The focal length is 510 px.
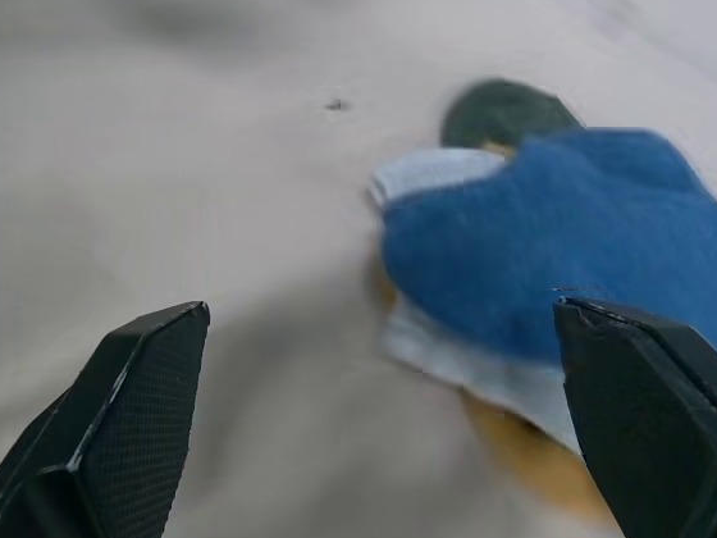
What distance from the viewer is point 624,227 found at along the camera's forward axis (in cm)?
15.7

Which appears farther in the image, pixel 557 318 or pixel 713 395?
pixel 557 318

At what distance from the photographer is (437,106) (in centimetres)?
22.7

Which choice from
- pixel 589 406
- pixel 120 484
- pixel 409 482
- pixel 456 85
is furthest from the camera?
pixel 456 85

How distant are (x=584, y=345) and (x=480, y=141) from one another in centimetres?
13.8

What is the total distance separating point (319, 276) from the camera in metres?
0.16

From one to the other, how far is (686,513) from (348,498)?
0.253 feet

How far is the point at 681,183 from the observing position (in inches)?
7.27

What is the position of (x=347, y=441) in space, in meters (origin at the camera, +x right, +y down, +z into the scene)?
(-0.003, 0.045, 0.133)

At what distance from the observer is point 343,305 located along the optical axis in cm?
15.7

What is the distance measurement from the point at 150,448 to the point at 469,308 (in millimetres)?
93

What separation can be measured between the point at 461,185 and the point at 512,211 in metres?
0.02

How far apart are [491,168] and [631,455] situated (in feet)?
0.39

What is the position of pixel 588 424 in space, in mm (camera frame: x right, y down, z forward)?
(39, 26, 87)

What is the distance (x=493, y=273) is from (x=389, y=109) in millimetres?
107

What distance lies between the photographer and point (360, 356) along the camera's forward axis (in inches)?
5.83

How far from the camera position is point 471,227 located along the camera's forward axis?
148 millimetres

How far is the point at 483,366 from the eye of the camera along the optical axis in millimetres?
148

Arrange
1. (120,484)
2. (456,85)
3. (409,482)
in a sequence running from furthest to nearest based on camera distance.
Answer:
(456,85)
(409,482)
(120,484)

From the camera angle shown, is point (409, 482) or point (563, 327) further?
point (409, 482)

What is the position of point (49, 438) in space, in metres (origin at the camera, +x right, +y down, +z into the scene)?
(-0.037, 0.021, 0.059)

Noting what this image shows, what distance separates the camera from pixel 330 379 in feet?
0.47

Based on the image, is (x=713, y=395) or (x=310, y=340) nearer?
(x=713, y=395)
